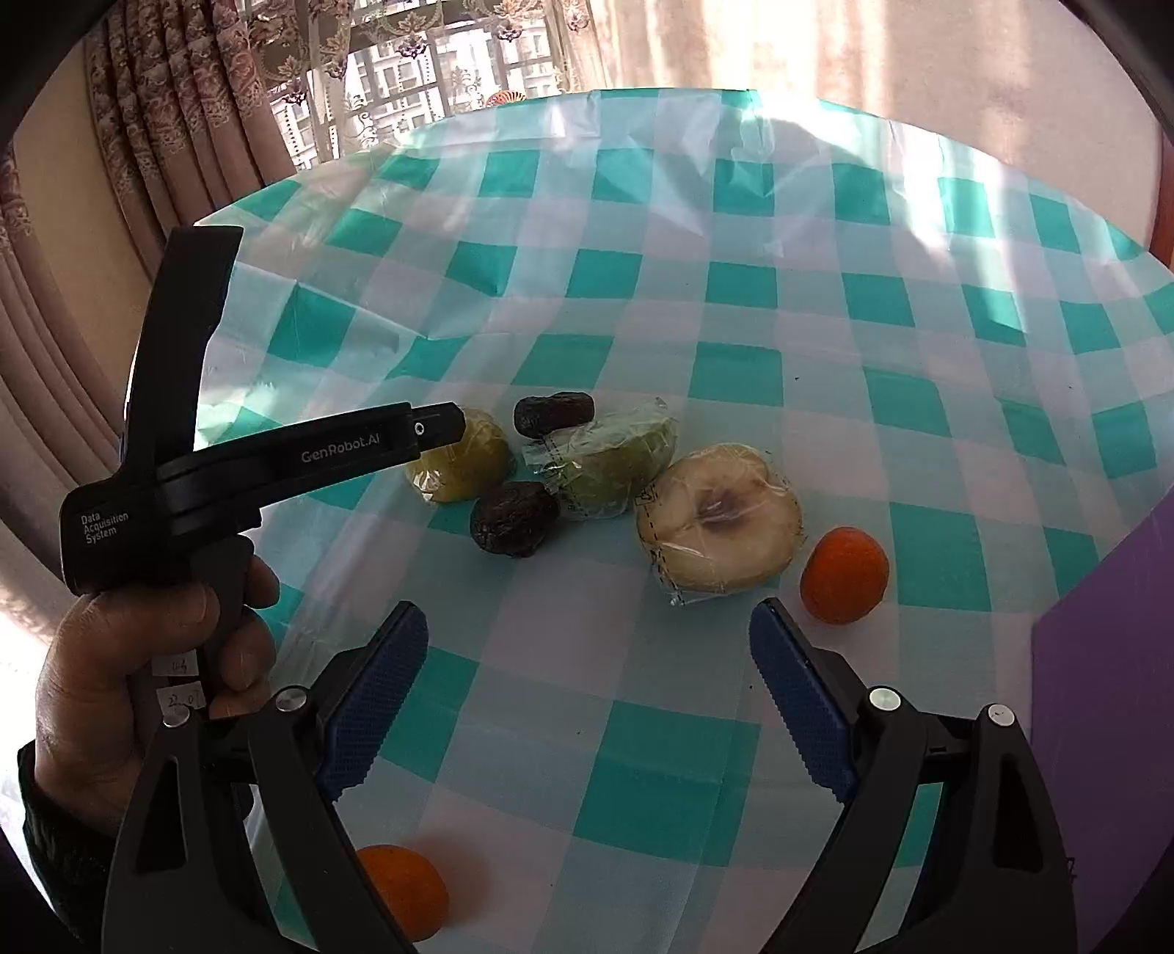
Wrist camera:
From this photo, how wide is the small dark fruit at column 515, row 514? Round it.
I'd estimate 4 cm.
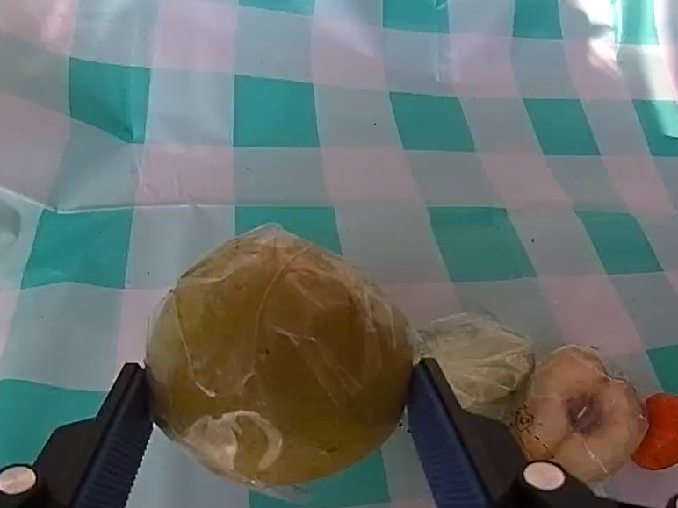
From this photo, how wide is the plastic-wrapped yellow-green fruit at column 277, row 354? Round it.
I'd estimate 6 cm.
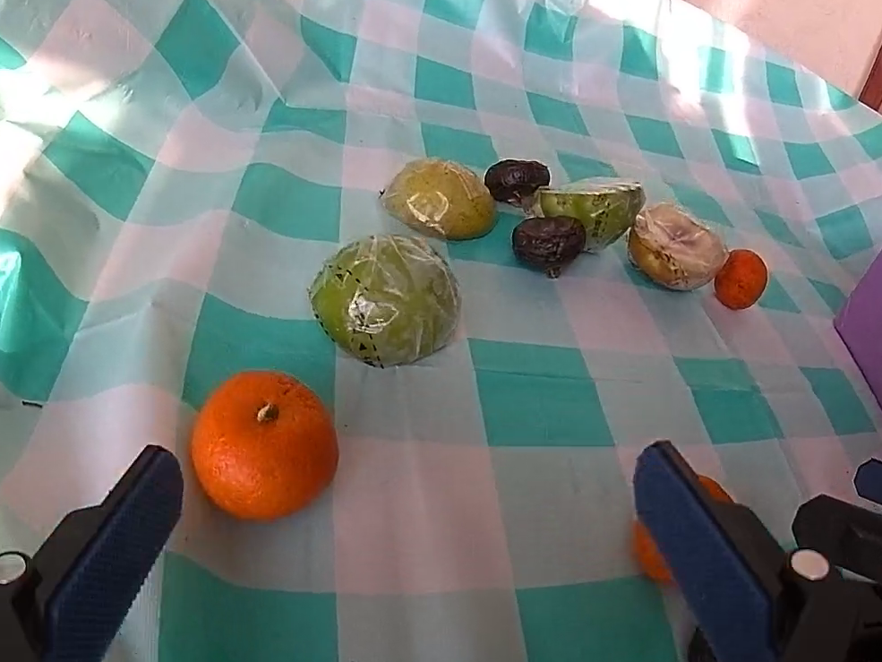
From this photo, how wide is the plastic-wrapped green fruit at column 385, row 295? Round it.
I'd estimate 5 cm.
